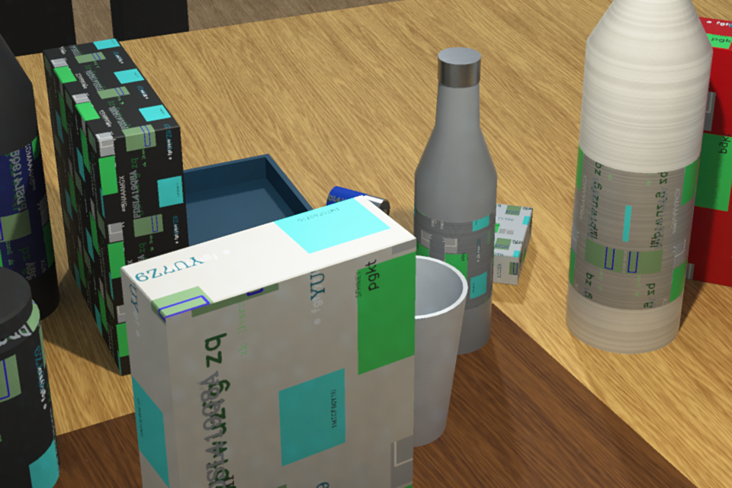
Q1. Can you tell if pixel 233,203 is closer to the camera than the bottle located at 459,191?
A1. No.

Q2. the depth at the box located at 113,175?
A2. Estimated at 103.6 centimeters.

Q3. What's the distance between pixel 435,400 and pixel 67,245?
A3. 37.4 centimeters

